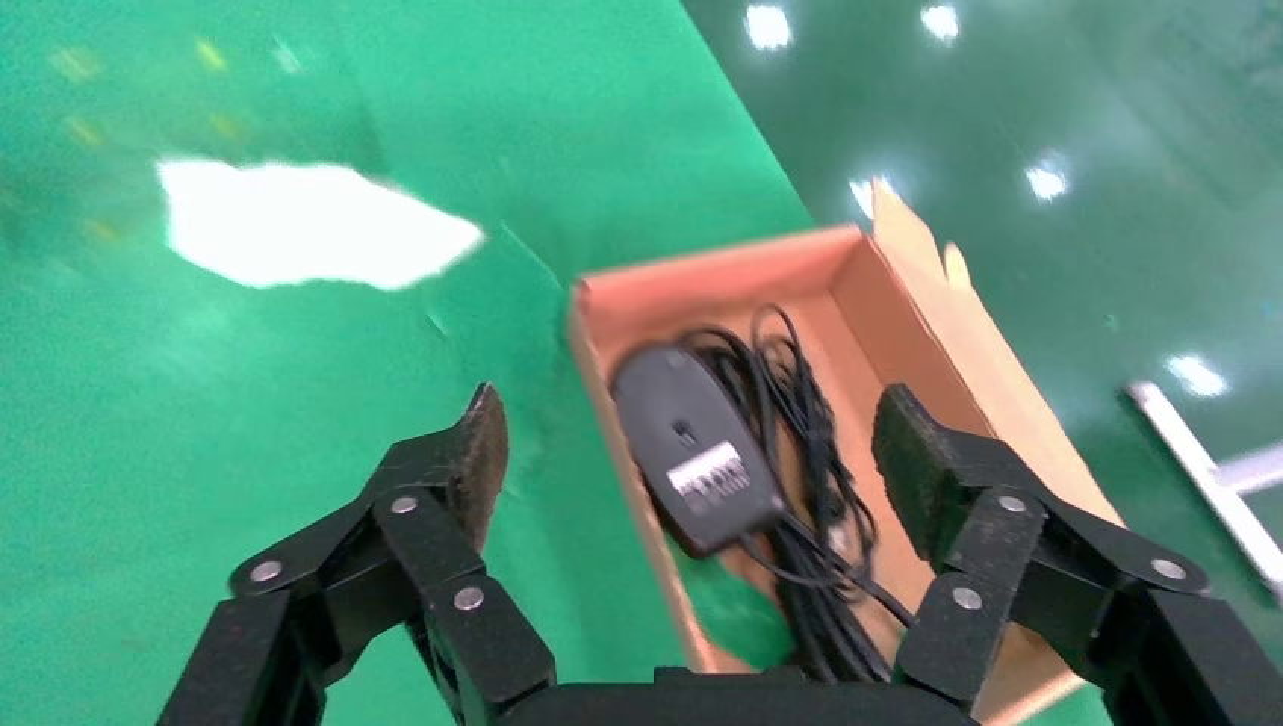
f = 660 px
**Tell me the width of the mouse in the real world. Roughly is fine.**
~6 cm

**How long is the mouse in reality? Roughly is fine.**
~11 cm

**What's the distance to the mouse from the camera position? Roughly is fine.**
~32 cm

